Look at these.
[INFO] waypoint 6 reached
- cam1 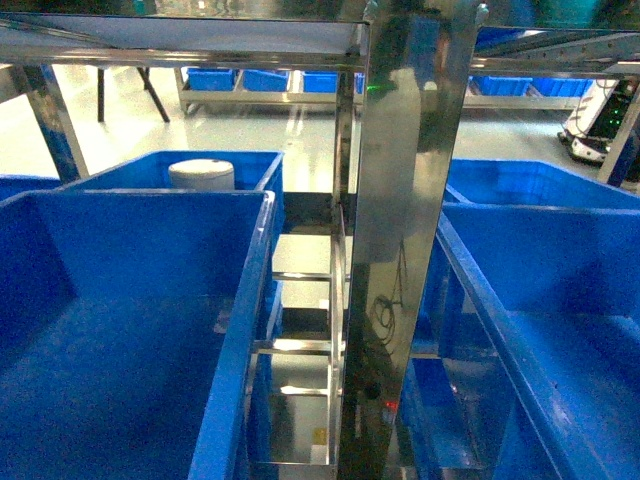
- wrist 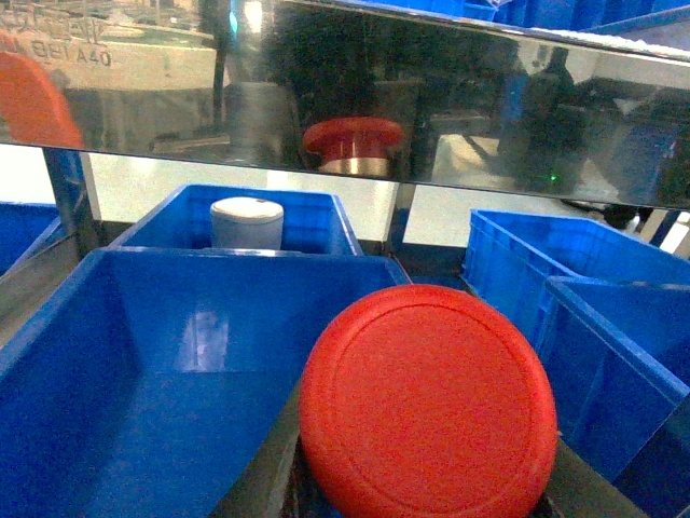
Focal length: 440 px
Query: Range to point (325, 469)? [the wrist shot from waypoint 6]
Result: 6.1cm.
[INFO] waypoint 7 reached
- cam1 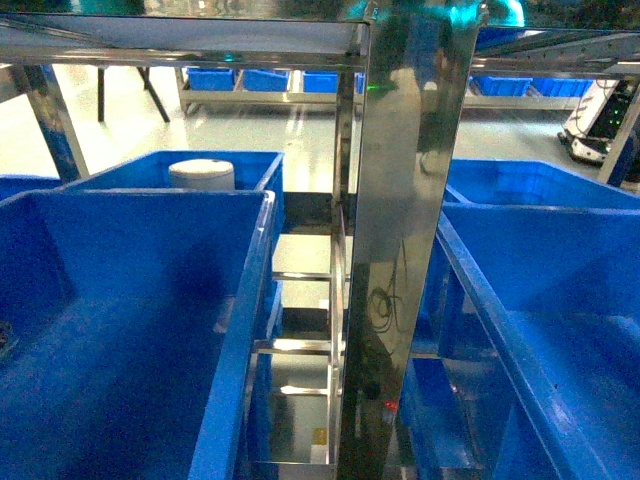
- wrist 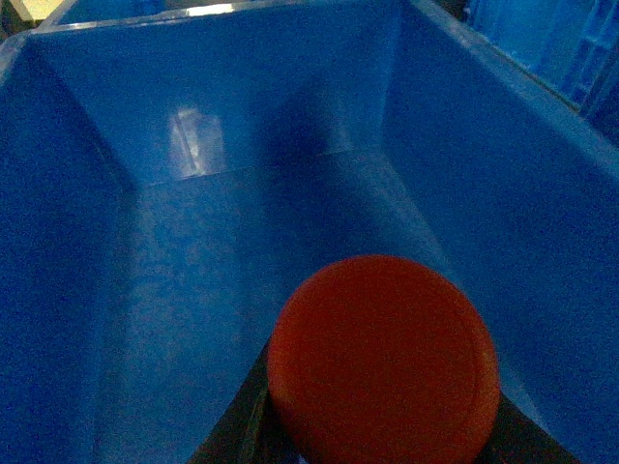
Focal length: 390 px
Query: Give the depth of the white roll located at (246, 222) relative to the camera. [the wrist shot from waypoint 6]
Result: 82.8cm.
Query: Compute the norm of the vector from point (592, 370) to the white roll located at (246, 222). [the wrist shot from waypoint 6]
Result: 61.8cm.
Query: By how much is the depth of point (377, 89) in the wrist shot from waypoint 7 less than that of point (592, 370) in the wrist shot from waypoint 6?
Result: 8.3cm.
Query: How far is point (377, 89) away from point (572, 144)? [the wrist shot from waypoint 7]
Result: 25.1cm.
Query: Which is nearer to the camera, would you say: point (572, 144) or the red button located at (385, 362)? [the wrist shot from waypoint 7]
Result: The red button located at (385, 362).
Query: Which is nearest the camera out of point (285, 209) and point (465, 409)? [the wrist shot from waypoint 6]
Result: Point (465, 409).
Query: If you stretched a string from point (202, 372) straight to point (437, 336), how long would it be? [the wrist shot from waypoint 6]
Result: 56.5cm.
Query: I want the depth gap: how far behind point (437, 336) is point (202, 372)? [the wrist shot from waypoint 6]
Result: 50.7cm.
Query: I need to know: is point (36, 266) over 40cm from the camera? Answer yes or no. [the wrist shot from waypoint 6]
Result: Yes.
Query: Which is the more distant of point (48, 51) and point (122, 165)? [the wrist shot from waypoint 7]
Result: Point (122, 165).
